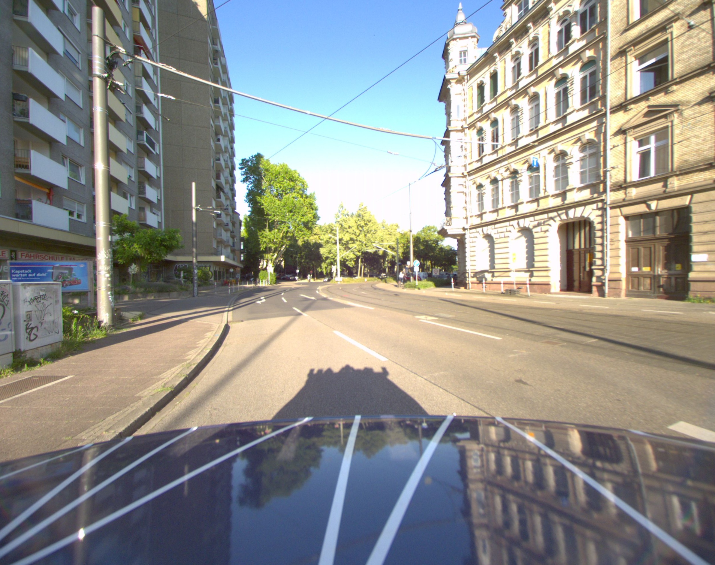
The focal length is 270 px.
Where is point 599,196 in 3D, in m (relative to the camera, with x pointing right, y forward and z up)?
(12.16, 13.63, 4.34)

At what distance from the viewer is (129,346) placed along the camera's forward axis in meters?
6.35

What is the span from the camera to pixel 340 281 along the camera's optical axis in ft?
164

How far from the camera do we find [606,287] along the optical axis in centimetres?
1331

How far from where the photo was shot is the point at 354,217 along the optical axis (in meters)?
61.1

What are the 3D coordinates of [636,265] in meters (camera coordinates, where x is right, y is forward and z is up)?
(12.98, 12.66, 0.78)

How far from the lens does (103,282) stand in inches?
278

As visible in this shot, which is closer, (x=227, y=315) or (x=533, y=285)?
(x=227, y=315)

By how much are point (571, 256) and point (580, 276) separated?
1.30 metres

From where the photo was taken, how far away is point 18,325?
14.6 feet

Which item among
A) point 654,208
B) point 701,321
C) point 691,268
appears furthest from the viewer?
point 654,208

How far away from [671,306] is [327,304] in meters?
14.9

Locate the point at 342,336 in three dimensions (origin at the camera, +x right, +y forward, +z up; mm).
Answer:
(-386, 7350, -1460)

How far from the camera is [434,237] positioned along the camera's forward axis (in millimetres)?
76663

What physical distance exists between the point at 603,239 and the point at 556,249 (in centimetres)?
242

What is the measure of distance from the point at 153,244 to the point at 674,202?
91.4 feet

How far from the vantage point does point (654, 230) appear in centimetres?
1201

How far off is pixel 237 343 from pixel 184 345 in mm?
1177

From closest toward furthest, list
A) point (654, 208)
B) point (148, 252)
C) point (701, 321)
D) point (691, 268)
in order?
point (701, 321) < point (691, 268) < point (654, 208) < point (148, 252)

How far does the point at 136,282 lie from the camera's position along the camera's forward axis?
19.1 metres

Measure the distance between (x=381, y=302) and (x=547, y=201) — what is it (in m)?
11.5

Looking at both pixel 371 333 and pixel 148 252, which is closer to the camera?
pixel 371 333

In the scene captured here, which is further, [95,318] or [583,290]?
[583,290]
